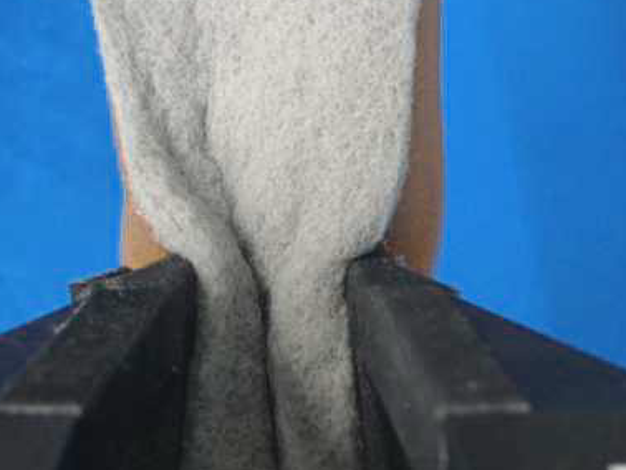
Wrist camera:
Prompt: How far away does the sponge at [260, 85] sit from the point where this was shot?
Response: 16.0 cm.

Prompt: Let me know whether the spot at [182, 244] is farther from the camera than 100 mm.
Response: Yes.

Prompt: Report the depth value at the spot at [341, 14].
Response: 15.8 cm.

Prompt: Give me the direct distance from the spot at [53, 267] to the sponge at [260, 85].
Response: 17.6 cm.

